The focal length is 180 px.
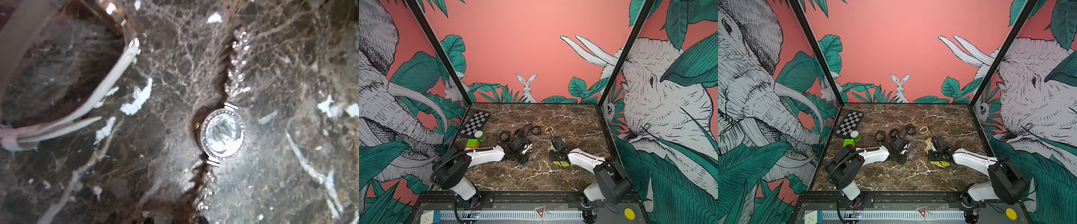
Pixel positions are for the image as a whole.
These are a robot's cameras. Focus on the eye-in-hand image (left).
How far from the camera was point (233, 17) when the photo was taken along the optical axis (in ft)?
0.344

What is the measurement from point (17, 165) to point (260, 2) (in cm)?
14.8

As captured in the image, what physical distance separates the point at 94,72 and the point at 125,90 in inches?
0.65

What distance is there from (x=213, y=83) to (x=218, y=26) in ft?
0.095

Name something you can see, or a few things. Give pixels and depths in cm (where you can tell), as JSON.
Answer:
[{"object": "silver round-dial watch", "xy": [223, 134], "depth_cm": 10.4}, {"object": "brown marble tabletop", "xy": [313, 191], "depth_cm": 11.8}, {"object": "sparkling link bracelet", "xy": [235, 58]}]

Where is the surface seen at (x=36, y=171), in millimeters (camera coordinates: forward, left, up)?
(82, 67, -26)

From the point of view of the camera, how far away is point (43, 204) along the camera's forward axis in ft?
0.272

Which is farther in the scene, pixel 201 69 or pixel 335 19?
pixel 335 19

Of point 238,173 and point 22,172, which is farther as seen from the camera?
point 238,173

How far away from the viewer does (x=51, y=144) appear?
84mm

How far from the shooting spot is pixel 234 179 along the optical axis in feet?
0.346

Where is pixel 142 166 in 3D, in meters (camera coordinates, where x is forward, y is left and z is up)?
(0.093, 0.020, -0.027)

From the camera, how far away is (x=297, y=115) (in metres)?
0.115

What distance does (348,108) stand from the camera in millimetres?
124

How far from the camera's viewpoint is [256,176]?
0.109 m

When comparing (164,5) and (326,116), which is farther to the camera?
(326,116)

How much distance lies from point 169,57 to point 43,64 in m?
0.059

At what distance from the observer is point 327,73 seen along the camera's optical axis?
120mm
